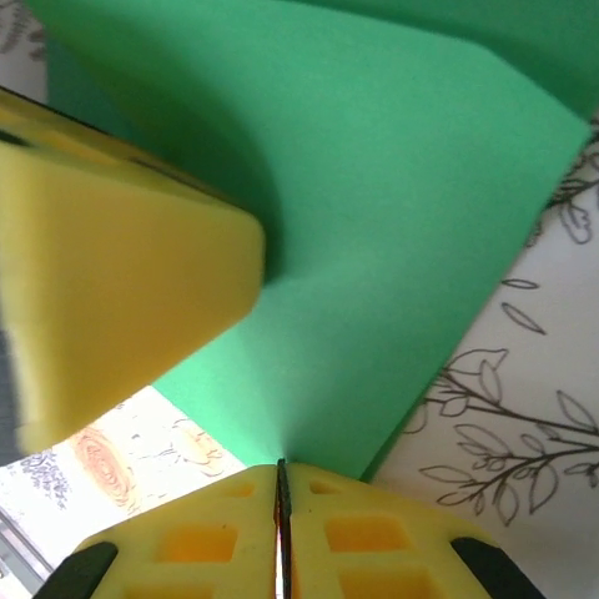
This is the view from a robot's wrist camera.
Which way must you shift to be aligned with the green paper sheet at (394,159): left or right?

Right.

